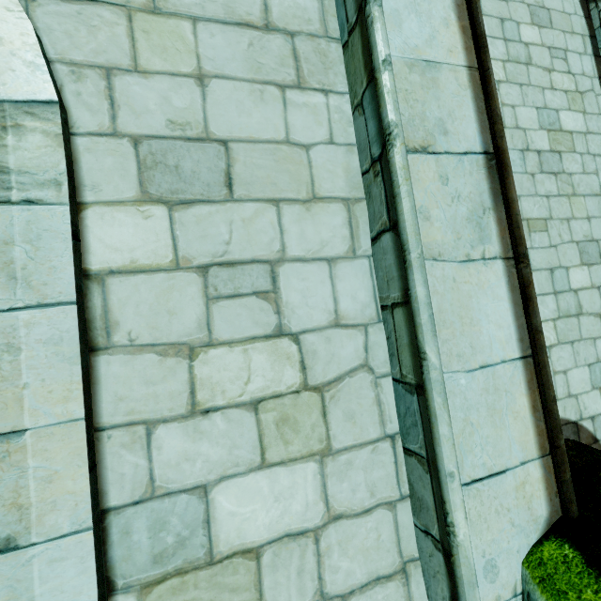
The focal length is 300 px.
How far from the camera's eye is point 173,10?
156cm

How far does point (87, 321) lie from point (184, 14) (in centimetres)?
165

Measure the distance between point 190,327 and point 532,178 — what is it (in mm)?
4917

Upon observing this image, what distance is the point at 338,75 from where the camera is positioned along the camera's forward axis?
1796 mm

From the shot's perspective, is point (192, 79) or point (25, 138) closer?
point (25, 138)

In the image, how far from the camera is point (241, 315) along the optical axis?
4.89ft

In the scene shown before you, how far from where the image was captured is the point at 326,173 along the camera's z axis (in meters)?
1.70

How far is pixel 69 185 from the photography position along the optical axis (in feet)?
4.25

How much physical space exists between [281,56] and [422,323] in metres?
1.67

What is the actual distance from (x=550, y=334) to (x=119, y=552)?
4.82m

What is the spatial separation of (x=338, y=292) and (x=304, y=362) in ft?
1.39

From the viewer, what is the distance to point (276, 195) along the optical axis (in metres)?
1.61

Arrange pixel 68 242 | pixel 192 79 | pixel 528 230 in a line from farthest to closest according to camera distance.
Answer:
pixel 528 230 > pixel 192 79 > pixel 68 242

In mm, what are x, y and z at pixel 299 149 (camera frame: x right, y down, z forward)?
(-8, -845, 1686)

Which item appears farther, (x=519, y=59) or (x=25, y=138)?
(x=519, y=59)

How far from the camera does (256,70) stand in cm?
165

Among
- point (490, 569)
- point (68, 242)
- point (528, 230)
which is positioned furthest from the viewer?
point (528, 230)

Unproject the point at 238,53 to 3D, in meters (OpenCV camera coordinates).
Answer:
(-0.33, -1.35, 1.64)

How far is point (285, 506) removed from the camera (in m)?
1.45

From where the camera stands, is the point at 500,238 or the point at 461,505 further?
the point at 500,238

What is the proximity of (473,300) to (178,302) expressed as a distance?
142 cm

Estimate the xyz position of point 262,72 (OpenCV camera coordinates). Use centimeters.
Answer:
(-21, -126, 166)

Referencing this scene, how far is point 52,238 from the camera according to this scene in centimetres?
124
